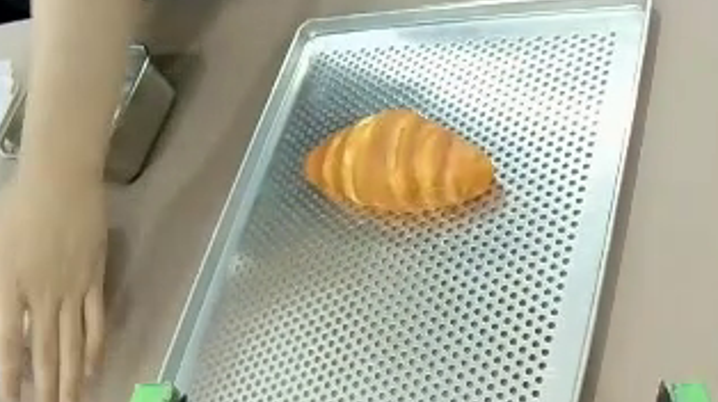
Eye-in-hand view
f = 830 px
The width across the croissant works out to 2.9 in.
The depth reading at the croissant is 20.8 in.
